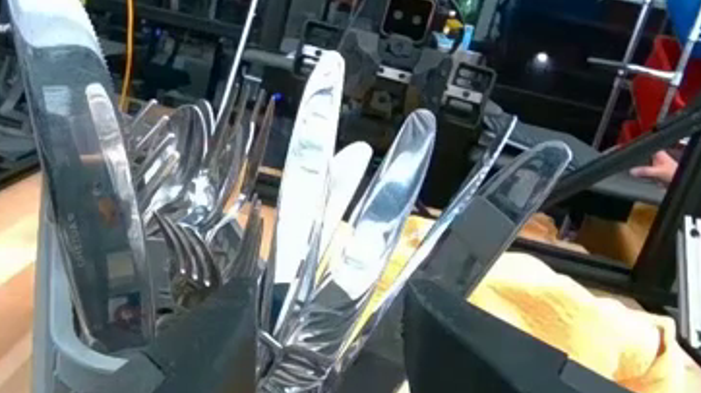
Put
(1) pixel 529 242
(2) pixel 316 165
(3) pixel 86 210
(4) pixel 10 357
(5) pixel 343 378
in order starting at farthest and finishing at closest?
(1) pixel 529 242
(4) pixel 10 357
(2) pixel 316 165
(5) pixel 343 378
(3) pixel 86 210

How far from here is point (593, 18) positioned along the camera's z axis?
11.433 feet

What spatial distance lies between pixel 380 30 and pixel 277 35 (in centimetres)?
58.0

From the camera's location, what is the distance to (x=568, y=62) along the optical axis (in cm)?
356.8

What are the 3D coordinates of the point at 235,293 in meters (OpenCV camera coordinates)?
(-0.018, 0.015, 0.094)

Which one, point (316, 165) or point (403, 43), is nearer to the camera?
point (316, 165)

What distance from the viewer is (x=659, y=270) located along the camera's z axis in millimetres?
791

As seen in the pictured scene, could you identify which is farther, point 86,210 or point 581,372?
point 86,210

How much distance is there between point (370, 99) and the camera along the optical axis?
72.2 centimetres

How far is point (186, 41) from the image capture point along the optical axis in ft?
11.383

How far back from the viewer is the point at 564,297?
0.459 m

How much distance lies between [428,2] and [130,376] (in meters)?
0.584

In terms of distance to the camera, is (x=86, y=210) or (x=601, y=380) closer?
(x=601, y=380)

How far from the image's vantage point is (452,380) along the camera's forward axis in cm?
8.3

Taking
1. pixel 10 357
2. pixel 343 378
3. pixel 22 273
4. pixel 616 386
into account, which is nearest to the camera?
pixel 616 386

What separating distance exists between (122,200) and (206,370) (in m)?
0.071

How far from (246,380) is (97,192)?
62mm

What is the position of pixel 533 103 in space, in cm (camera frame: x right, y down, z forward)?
(99.1, -51.6, 364.9)

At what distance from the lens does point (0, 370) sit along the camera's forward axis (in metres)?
0.356

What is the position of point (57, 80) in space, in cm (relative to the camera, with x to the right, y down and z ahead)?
(-5.8, -2.3, 11.8)

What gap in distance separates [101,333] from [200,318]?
0.204ft

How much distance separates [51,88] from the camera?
11.7 centimetres
